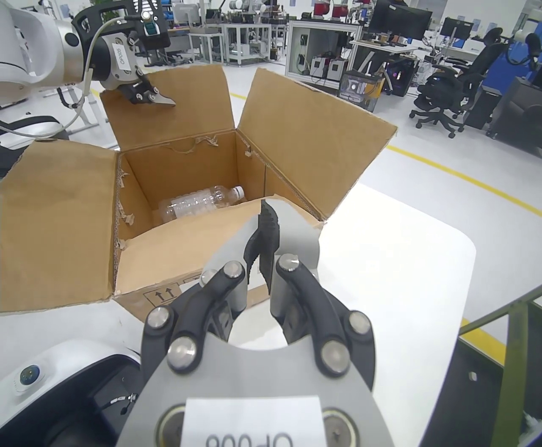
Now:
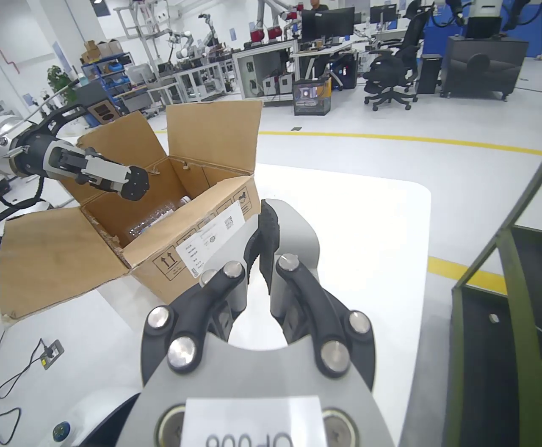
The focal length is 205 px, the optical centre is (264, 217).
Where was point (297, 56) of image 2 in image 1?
[357, 45]
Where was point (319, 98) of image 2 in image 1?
[365, 96]
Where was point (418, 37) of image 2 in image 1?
[487, 66]
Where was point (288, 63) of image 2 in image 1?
[345, 49]
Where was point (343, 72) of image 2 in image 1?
[397, 76]
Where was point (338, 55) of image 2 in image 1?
[399, 57]
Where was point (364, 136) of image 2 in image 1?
[400, 151]
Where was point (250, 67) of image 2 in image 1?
[304, 40]
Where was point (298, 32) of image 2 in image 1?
[366, 19]
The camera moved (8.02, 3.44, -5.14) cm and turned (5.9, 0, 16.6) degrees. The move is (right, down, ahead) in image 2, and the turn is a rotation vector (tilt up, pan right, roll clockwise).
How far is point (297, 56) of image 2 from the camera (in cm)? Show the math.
Same point in image 1: (357, 45)
Lens distortion: too large to triangulate
Estimated depth ~ 268.6 cm
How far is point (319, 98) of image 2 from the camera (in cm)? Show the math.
Same point in image 1: (365, 96)
Lens distortion: too large to triangulate
Estimated depth ~ 264.1 cm
